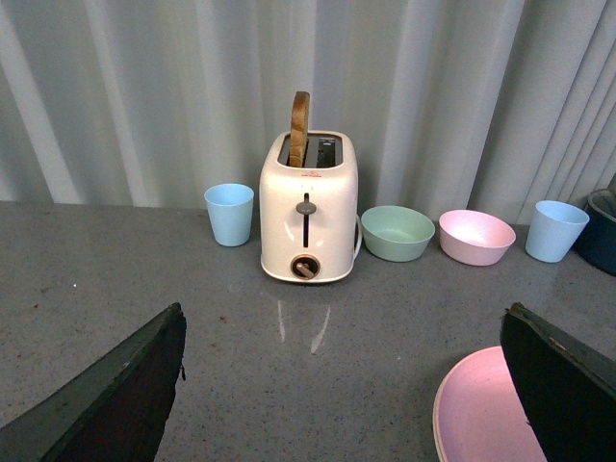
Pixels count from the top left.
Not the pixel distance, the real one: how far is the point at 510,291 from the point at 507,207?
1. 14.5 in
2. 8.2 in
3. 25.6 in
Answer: 2. 8.2 in
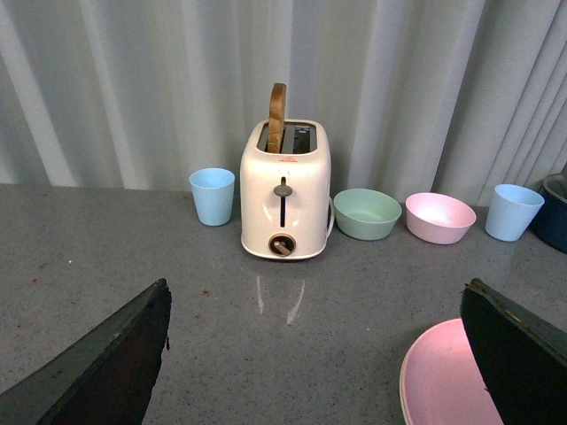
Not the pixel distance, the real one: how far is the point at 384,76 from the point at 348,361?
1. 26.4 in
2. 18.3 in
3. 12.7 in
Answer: 2. 18.3 in
